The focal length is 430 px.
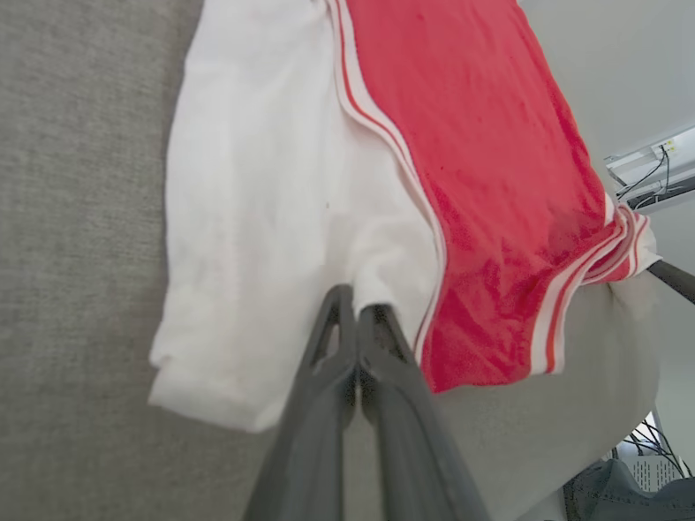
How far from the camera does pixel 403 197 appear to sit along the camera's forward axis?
0.157 m

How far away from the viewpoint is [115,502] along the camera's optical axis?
107mm

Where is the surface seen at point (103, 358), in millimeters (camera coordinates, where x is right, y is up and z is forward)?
(-59, -23, 107)

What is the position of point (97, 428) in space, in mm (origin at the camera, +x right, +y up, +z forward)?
(-59, -40, 106)

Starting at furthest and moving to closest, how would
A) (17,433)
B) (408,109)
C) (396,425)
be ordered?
(408,109) → (17,433) → (396,425)

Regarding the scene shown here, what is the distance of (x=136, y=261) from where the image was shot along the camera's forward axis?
0.113 meters

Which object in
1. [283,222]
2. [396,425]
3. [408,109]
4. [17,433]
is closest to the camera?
[396,425]

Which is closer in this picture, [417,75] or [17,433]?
[17,433]

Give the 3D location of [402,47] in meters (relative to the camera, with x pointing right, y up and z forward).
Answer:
(0.025, 0.099, 0.196)

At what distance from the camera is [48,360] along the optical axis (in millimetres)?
100

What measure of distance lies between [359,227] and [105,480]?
97 millimetres

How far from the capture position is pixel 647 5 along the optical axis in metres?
0.729

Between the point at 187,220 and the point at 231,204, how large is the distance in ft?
0.041

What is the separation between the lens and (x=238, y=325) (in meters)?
0.118

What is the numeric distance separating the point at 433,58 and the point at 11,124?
182 mm

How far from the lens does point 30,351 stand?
9.8 centimetres

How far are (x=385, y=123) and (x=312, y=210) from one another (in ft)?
0.178

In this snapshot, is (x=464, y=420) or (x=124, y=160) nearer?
(x=124, y=160)

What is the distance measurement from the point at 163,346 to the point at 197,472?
3.7 centimetres

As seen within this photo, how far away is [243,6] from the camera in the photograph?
0.138 metres

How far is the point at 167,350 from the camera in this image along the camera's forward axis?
0.112 m

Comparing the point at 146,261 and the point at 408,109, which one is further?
the point at 408,109

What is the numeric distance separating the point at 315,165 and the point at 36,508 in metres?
0.112
